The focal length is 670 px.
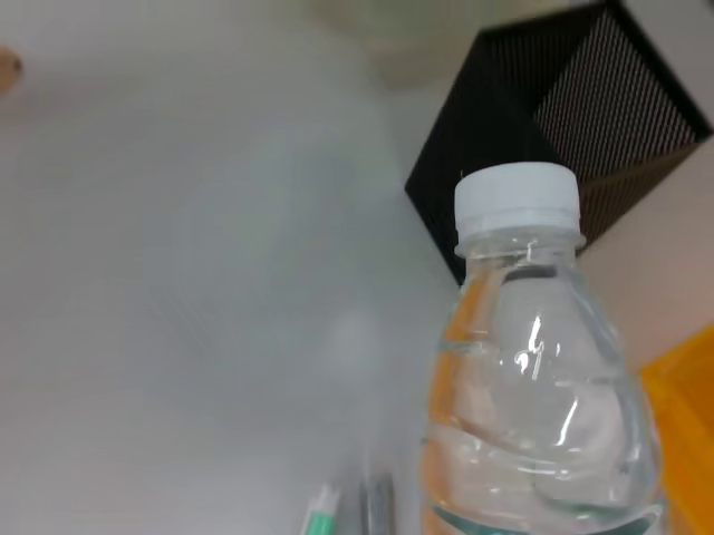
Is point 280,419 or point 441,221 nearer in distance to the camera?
point 280,419

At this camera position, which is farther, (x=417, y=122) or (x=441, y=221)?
(x=417, y=122)

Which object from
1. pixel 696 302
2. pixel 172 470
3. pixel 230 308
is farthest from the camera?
pixel 696 302

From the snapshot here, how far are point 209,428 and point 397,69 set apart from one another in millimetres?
221

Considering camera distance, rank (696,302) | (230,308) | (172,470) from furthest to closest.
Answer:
(696,302), (230,308), (172,470)

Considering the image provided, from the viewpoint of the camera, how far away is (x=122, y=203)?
0.314 metres

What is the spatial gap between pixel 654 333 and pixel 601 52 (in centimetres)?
14.3

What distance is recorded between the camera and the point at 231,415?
28.4 centimetres

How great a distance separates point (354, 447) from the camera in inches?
11.36

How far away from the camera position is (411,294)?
325 mm

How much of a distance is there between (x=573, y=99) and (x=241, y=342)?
189 mm

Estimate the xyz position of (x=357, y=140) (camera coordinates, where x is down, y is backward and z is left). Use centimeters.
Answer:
(-6.8, -35.6, 0.4)

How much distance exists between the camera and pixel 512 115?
0.822 feet

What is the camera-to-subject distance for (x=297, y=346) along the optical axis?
30.3 cm

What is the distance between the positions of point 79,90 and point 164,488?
7.72 inches

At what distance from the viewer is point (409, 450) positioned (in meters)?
0.293

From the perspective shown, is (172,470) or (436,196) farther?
(436,196)

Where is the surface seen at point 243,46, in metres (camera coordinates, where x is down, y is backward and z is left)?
(-0.120, -0.366, 0.065)

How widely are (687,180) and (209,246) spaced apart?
0.273 meters

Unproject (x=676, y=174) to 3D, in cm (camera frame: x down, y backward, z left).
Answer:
(-5.5, -39.3, -18.0)

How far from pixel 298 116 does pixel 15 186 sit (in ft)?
0.454

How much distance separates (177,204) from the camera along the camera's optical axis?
0.320 metres

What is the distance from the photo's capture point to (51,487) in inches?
10.22
